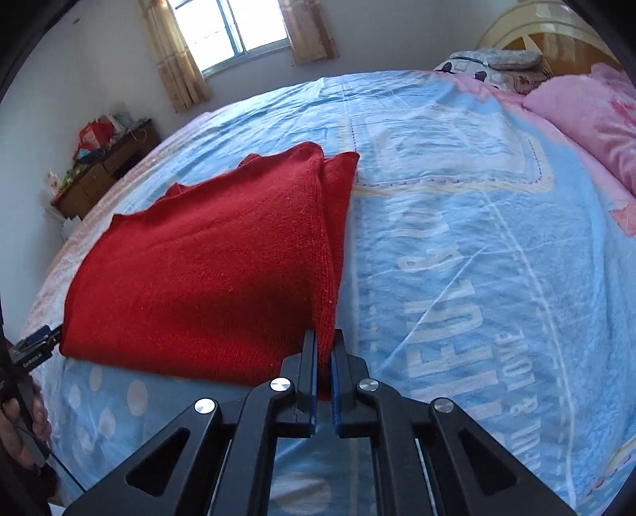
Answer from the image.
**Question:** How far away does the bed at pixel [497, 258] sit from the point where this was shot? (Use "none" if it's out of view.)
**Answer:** 13.1 centimetres.

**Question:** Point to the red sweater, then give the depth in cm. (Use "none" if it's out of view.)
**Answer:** [223, 270], 15.2 centimetres

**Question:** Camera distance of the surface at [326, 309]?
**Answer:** Around 11.6 centimetres.

